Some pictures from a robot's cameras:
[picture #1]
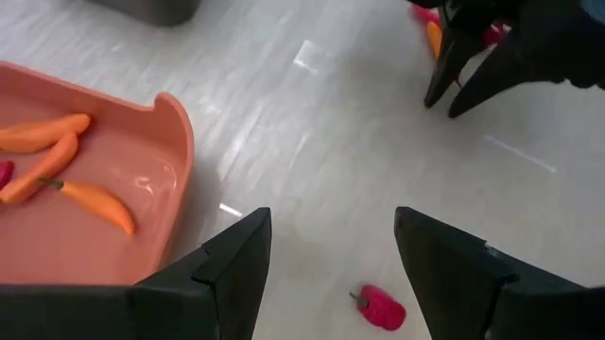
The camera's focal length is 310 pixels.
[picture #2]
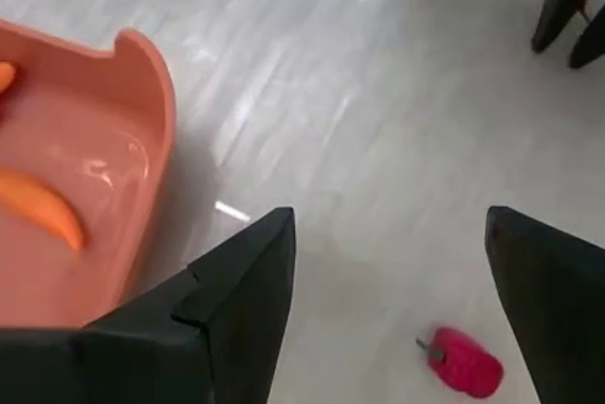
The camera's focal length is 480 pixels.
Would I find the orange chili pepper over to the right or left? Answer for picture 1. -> left
